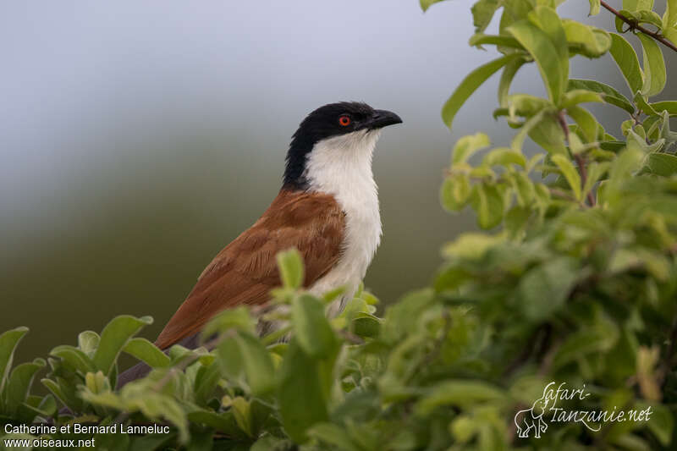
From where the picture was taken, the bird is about 28 inches away.
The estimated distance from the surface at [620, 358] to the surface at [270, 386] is 4 inches.
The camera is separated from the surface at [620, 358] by 14 inches.
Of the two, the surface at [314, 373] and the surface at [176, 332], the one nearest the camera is the surface at [314, 373].
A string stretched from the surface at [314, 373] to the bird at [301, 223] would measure 14 inches.
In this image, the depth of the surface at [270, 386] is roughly 15 inches.
